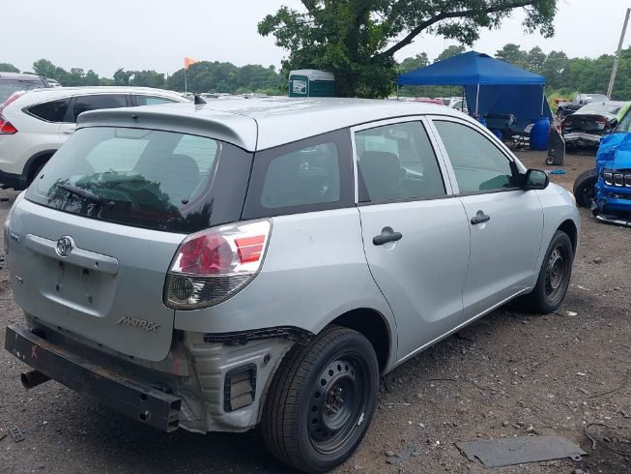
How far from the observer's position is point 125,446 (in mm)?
3282

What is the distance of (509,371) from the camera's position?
165 inches

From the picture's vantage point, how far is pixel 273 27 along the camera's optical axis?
1802cm

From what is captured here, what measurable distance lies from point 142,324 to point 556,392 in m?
2.66

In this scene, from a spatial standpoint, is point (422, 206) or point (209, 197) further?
point (422, 206)

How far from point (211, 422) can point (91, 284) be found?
81 cm

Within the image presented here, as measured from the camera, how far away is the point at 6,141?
875cm

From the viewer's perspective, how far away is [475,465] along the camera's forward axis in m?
3.16

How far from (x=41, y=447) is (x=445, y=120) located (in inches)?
119

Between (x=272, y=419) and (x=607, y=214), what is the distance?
735cm

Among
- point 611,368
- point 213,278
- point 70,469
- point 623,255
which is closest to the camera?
point 213,278

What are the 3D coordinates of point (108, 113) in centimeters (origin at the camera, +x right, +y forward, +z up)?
(-108, 334, 64)

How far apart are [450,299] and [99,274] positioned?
205cm

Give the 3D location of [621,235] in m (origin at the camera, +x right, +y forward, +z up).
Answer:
(3.99, 8.03, 0.02)

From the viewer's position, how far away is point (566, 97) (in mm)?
50975

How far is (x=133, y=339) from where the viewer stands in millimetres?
2697

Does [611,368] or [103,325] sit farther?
[611,368]

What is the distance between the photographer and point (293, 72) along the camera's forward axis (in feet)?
53.5

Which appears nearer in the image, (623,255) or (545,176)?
(545,176)

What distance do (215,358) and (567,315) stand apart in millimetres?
3692

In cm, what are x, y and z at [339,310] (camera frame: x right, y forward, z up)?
(11, 291, -34)

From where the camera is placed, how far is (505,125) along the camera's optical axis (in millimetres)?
18672

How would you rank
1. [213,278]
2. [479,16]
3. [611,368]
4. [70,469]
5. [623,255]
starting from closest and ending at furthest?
[213,278], [70,469], [611,368], [623,255], [479,16]
